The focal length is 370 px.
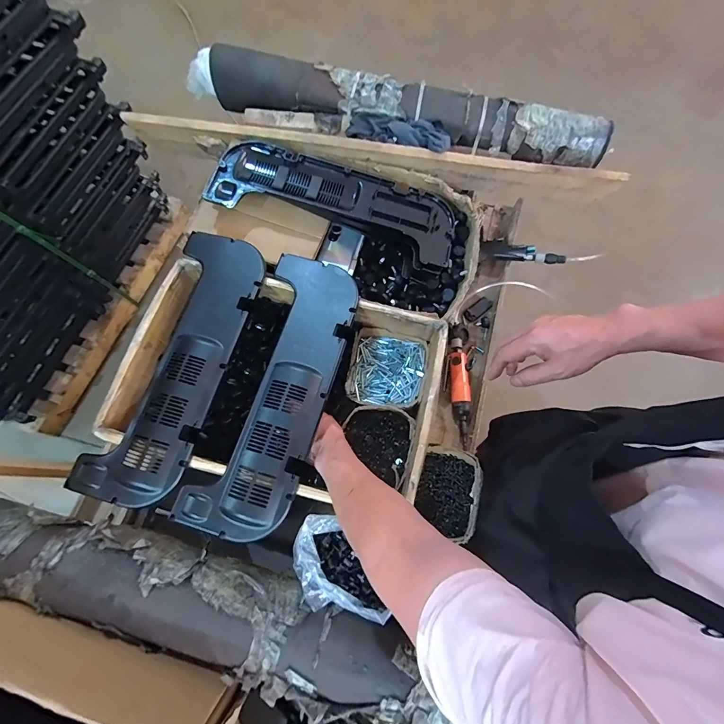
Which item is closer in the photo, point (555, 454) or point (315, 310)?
point (555, 454)

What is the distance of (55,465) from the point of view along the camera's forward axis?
1129mm

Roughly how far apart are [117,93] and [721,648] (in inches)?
112.25

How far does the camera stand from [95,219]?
4.653 feet

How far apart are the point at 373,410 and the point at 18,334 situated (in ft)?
4.649

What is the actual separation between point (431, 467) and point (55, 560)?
618mm

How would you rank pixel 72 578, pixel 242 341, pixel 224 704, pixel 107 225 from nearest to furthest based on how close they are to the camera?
1. pixel 224 704
2. pixel 72 578
3. pixel 242 341
4. pixel 107 225

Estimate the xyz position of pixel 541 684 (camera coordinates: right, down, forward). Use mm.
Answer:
(108, 194, 222)

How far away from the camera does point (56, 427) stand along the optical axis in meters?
1.356

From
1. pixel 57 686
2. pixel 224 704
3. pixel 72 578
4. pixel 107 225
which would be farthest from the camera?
pixel 107 225

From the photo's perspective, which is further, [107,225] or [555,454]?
[107,225]

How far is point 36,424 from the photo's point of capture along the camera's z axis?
1.298 m

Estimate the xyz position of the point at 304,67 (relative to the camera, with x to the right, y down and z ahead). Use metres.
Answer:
(-0.126, -0.651, 0.816)

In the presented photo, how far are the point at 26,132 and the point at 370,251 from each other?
3.386 ft

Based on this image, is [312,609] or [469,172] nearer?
[312,609]

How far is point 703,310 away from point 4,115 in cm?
148.8

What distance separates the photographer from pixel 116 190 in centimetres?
144.4

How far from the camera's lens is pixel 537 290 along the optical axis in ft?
2.970

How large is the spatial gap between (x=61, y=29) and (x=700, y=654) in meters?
1.630

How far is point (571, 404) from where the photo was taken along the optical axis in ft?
3.462

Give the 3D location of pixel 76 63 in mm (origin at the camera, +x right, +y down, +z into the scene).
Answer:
(-845, -883, 1092)

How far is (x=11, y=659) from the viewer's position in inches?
16.75

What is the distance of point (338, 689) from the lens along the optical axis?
484 millimetres
